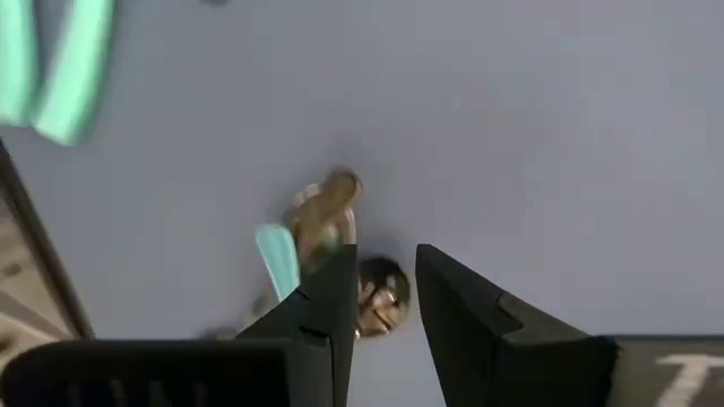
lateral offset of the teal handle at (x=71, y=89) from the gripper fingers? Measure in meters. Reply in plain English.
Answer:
The left-right offset of the teal handle at (x=71, y=89) with respect to the end effector is 0.152 metres left.
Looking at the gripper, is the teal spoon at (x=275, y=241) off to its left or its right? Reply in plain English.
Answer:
In the photo, the teal spoon at (x=275, y=241) is found to the left of the gripper.
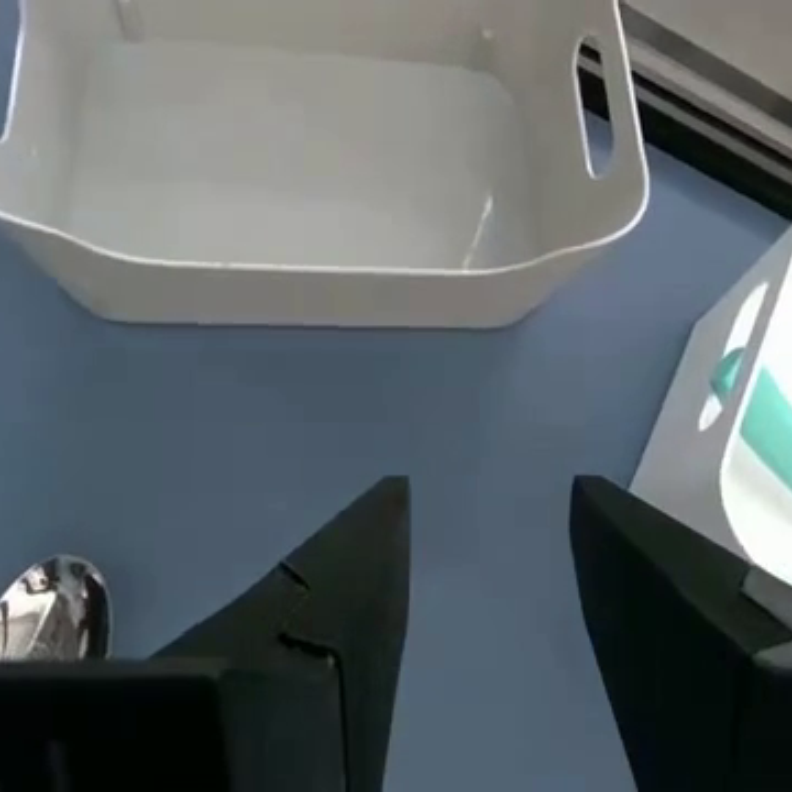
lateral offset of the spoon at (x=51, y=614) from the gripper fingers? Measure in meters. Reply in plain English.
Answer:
The left-right offset of the spoon at (x=51, y=614) with respect to the end effector is 0.125 metres left.
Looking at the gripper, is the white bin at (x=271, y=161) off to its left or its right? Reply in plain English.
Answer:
In the photo, the white bin at (x=271, y=161) is found to the left of the gripper.
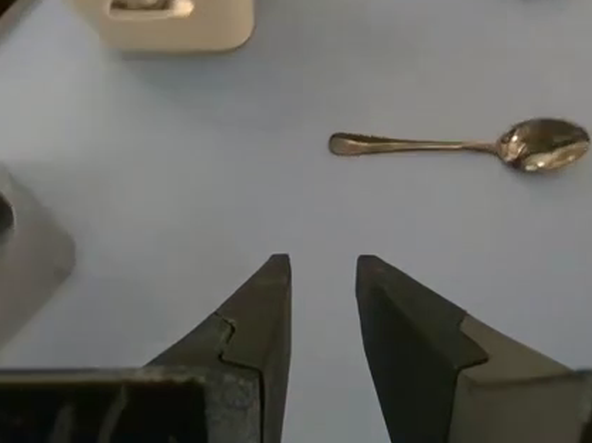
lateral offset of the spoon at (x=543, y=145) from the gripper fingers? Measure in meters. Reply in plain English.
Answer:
The left-right offset of the spoon at (x=543, y=145) with respect to the end effector is 0.165 metres right.
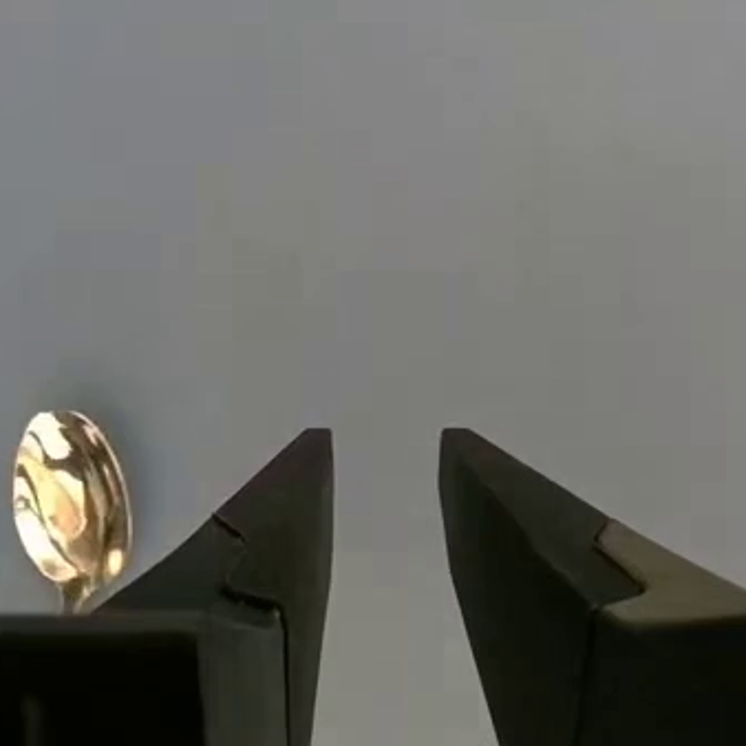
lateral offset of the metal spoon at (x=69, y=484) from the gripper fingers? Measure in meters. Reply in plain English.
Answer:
The left-right offset of the metal spoon at (x=69, y=484) with respect to the end effector is 0.083 metres left.
